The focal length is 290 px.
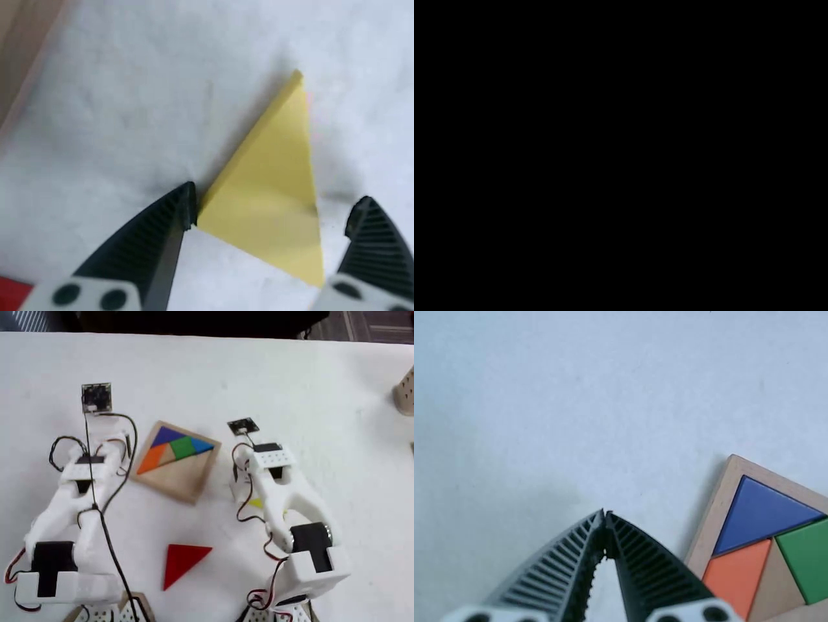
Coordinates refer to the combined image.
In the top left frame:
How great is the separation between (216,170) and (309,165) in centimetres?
3.4

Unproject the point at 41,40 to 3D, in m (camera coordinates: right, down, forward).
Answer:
(-0.054, -0.036, 0.092)

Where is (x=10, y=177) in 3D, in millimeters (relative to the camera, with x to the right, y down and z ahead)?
(-83, 9, 119)

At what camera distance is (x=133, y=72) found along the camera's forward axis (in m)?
0.097

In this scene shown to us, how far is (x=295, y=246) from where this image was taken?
0.404 ft

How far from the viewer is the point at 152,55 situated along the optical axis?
0.310ft

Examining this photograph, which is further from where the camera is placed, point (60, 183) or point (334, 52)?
point (60, 183)

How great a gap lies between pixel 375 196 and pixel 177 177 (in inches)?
3.06

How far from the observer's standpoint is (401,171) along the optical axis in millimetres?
109

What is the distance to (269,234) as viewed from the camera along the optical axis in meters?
0.120

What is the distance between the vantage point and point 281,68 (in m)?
0.094

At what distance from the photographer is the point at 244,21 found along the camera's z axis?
89mm

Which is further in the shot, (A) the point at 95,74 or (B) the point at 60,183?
(B) the point at 60,183

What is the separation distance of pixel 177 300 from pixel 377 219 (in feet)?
0.337

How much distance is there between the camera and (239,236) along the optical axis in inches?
4.78

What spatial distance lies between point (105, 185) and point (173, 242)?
3.9 centimetres

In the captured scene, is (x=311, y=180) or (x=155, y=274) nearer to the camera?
(x=155, y=274)
